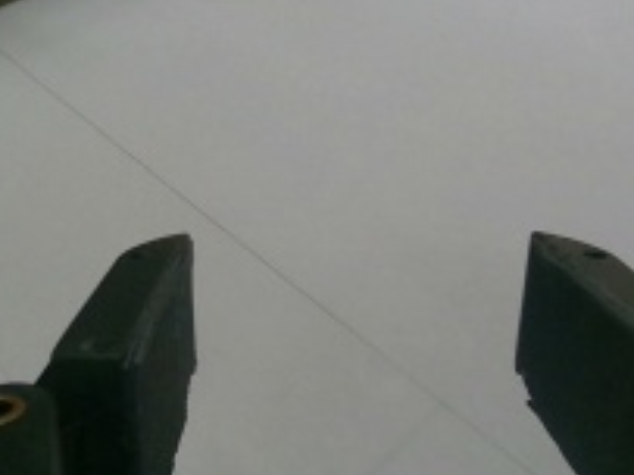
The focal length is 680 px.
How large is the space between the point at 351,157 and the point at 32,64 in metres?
0.186

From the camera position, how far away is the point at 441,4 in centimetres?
36.5

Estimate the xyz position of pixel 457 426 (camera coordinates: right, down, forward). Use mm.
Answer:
(42, 56, 202)

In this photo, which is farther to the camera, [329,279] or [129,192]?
[129,192]

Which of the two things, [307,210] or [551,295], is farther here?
[307,210]

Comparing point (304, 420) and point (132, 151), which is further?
point (132, 151)

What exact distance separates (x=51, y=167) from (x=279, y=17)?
0.492ft

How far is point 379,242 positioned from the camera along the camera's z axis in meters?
0.254

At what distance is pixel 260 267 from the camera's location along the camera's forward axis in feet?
0.819

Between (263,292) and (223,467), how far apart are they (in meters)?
0.066

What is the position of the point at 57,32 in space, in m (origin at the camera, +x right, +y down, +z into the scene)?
(-0.144, -0.113, 0.372)

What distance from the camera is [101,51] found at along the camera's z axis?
1.168ft

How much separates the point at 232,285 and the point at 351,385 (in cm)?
5.9

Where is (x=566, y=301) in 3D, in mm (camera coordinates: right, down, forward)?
(32, 8, 89)

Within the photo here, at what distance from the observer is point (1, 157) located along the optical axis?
302mm

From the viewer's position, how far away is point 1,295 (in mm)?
248

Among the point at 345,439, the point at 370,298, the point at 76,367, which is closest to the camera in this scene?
the point at 76,367

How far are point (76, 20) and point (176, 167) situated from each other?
149mm

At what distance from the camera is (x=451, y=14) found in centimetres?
35.8

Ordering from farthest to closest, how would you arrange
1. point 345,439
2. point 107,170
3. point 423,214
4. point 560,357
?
point 107,170 > point 423,214 > point 345,439 > point 560,357

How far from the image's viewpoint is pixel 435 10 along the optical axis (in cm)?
36.1

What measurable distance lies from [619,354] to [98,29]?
35.5 cm

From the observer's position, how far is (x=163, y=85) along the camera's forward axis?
1.090 feet
